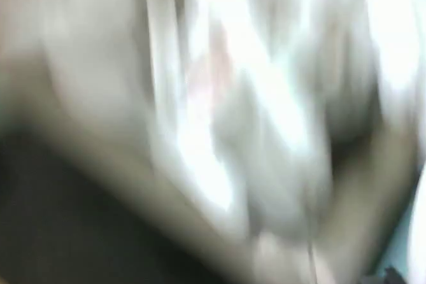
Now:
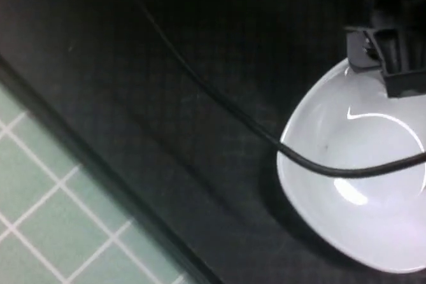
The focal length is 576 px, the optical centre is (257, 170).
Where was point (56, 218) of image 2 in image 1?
out of view
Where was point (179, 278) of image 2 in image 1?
out of view
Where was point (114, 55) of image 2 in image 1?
out of view
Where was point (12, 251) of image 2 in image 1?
out of view
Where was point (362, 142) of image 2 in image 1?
out of view
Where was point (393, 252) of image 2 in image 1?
out of view
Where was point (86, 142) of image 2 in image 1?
out of view
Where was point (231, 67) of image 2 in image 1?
out of view
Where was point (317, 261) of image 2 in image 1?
out of view
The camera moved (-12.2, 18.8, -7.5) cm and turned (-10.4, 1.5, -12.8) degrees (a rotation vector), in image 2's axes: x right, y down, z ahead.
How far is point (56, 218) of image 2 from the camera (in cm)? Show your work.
Same point in image 1: out of view, so can't triangulate
Estimated depth ≈ 36.9 cm
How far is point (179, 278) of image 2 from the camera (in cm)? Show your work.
Same point in image 1: out of view, so can't triangulate
Estimated depth ≈ 37.1 cm
